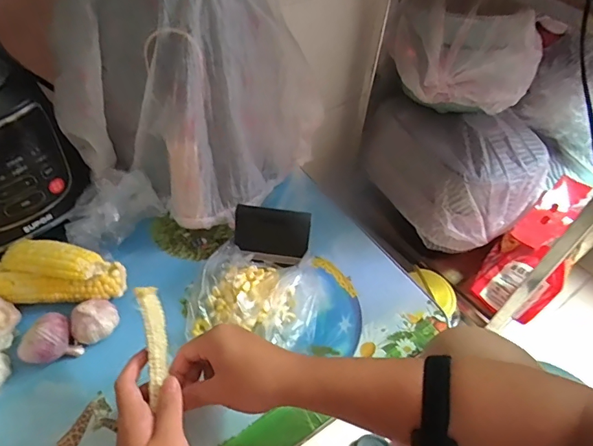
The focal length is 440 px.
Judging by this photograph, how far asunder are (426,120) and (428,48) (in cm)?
15.4

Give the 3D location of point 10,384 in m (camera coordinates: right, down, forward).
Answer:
(-0.313, 0.176, 0.480)

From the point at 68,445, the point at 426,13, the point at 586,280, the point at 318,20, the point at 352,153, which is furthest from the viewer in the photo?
the point at 586,280

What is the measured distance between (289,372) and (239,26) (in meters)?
0.37

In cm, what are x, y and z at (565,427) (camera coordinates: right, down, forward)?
(19.7, 14.9, 32.1)

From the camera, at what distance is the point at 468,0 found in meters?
0.79

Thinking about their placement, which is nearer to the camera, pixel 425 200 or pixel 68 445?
pixel 68 445

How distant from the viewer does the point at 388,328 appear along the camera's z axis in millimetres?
548

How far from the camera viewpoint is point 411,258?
3.634ft

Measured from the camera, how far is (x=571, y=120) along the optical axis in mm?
1088

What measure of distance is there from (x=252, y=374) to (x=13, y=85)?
0.41 meters

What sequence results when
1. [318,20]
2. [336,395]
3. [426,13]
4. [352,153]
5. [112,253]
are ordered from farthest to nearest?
[352,153]
[318,20]
[426,13]
[112,253]
[336,395]

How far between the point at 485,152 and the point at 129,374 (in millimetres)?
771

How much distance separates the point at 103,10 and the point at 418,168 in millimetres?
678

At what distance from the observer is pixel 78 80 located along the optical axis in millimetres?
494

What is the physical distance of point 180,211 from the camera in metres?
0.57

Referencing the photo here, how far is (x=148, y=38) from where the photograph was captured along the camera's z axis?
1.516 feet

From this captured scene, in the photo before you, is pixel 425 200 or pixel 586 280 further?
pixel 586 280

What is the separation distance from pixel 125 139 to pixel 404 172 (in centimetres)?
61.3

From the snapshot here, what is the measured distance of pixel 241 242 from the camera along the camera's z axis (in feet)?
1.93

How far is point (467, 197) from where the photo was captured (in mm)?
866

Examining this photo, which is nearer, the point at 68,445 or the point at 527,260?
the point at 68,445

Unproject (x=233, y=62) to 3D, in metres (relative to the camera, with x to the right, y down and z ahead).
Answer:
(-0.073, -0.184, 0.504)
